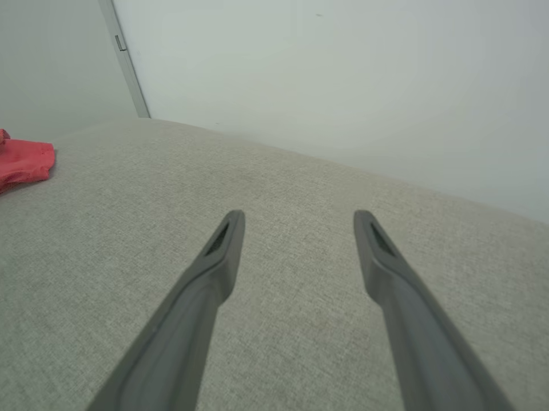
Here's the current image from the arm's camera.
Measured from the camera, the surface at (338, 40) is 0.423 meters away.
The extra depth of the surface at (328, 295) over the surface at (341, 354) is 0.031 meters.
From the camera's viewpoint, the closer of the surface at (76, 72) and the surface at (6, 347) is the surface at (6, 347).
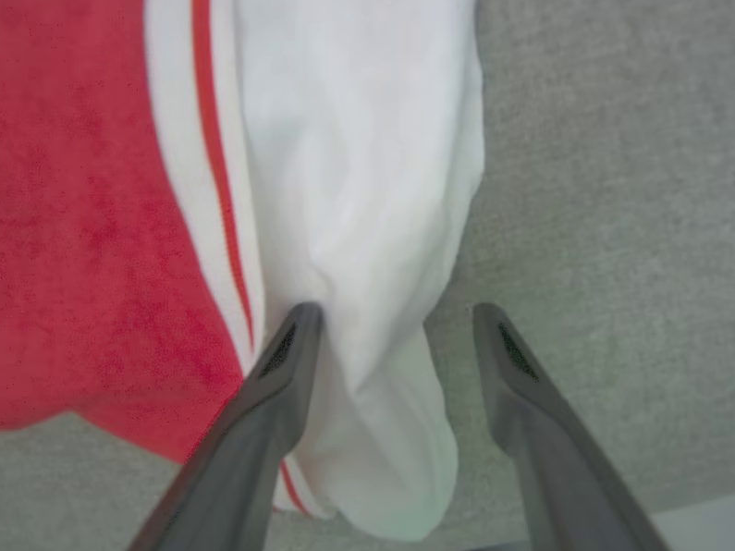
Measured from the camera, the surface at (287, 386) is 0.084 meters away.
From the camera's viewpoint, the closer of the surface at (2, 463) and the surface at (214, 474) is the surface at (214, 474).
